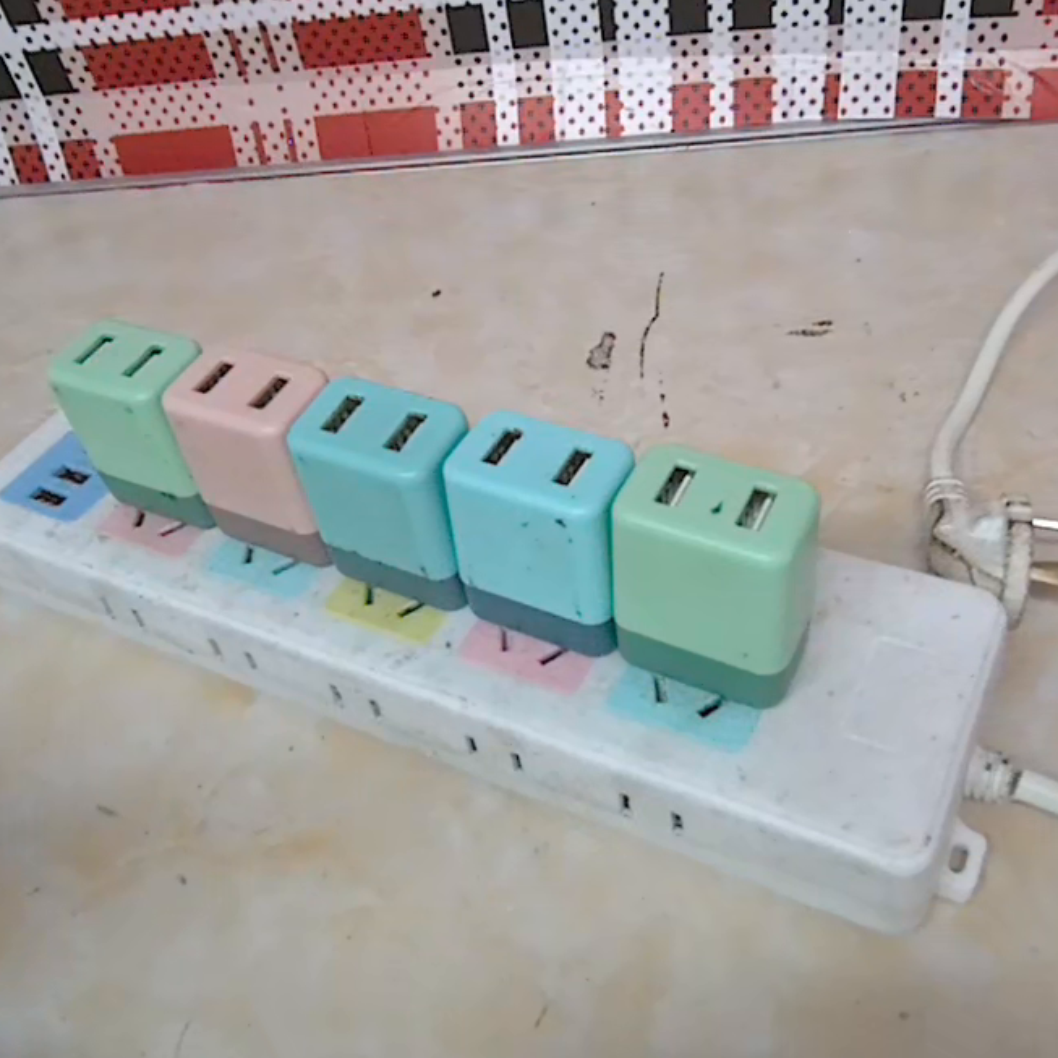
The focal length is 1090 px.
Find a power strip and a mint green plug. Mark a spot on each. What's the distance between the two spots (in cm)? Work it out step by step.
Power strip: at (809, 793), depth ≈ 23.3 cm
Mint green plug: at (712, 524), depth ≈ 22.2 cm
Gap across the image ≈ 5.7 cm
Depth gap = 23.3 - 22.2 = 1.1 cm
Total distance = √(gap across the image² + depth gap²) = √(5.7² + 1.1²) = 5.8 cm
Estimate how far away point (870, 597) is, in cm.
26.4
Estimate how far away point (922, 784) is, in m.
0.23
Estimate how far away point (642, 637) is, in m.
0.25
